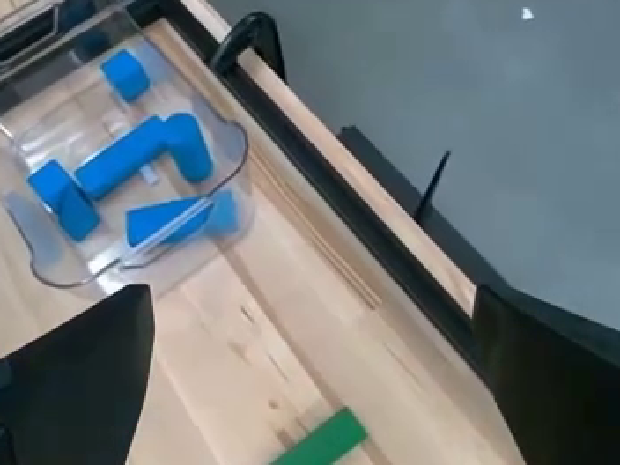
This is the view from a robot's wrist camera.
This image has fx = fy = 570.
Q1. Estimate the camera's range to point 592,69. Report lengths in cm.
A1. about 156.8 centimetres

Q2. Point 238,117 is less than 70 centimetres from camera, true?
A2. yes

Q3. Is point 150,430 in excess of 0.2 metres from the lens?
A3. yes

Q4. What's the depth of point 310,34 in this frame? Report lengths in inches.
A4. about 66.1 inches

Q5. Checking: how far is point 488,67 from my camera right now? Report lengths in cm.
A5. about 159.2 centimetres

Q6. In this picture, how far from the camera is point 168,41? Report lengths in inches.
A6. about 22.5 inches

